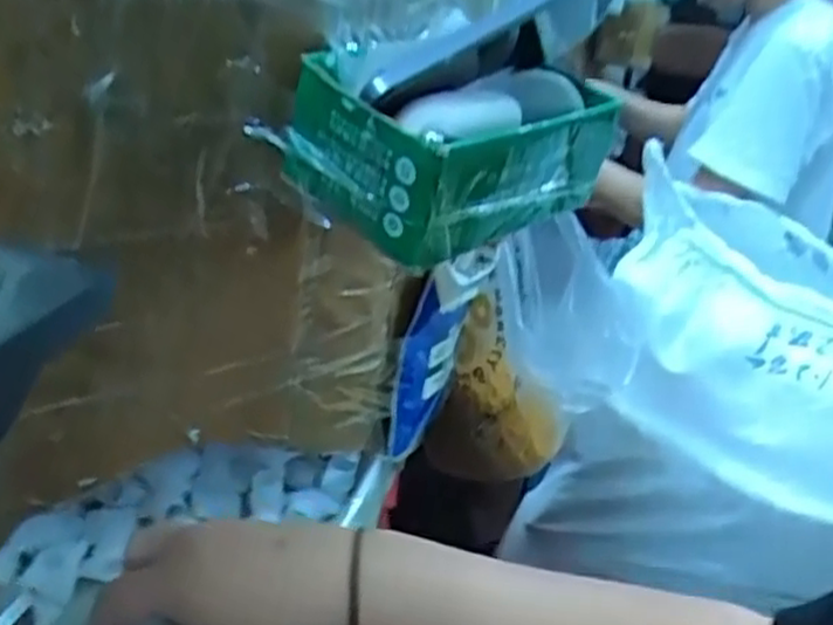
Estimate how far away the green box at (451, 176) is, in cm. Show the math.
Edges: (291, 118), (607, 155)
Real size ~ 15.7 cm
Size in pixels = sqrt((607 - 291)**2 + (155 - 118)**2) = 318 px
Focal length ~ 850 px
Depth = focal length * real size / size in pixels = 850 * 15.7 / 318 = 42.0 cm
